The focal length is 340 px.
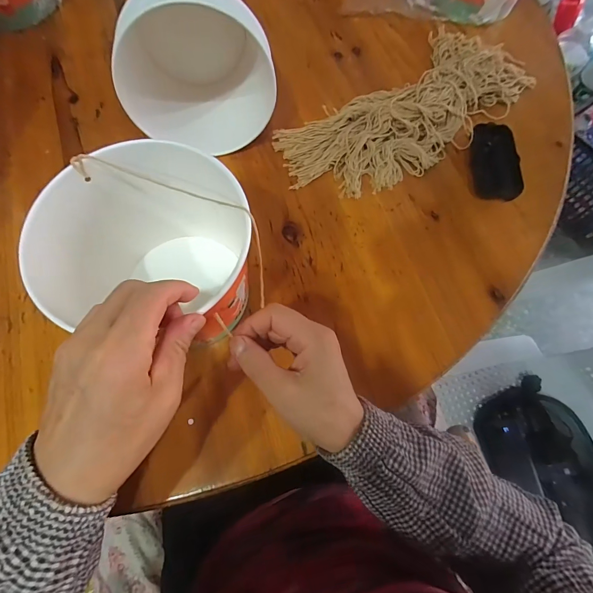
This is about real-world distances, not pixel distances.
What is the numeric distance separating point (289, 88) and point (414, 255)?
30.2cm

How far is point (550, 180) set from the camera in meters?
0.439

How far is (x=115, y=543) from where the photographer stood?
1.584 ft

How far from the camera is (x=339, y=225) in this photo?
411 millimetres

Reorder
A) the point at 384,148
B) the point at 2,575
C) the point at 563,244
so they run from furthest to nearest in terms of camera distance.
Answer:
the point at 563,244 > the point at 384,148 > the point at 2,575

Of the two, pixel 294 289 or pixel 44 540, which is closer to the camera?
pixel 44 540

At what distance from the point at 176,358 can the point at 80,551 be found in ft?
0.360

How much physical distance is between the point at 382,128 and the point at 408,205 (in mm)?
106

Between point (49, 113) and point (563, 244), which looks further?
point (563, 244)

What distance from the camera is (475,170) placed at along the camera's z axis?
44.6 centimetres

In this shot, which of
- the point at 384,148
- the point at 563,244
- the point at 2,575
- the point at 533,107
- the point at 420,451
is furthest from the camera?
the point at 563,244

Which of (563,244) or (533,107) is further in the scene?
(563,244)

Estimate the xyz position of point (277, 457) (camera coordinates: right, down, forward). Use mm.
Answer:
(-18, 152, 320)

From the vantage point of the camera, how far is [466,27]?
0.547m

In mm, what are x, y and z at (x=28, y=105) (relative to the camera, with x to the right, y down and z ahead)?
(-368, -262, 463)

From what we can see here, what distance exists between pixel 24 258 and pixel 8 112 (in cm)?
37.0

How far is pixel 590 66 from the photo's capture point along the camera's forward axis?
4.325ft

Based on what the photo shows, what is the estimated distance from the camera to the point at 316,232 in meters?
0.407

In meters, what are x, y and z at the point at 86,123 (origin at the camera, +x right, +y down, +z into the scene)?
(-0.283, -0.234, 0.456)

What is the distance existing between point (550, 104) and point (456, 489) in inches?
20.94

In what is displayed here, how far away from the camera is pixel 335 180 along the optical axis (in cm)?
42.9

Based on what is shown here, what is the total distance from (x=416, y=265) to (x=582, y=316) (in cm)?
118.3

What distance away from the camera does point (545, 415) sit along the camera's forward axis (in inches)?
27.25
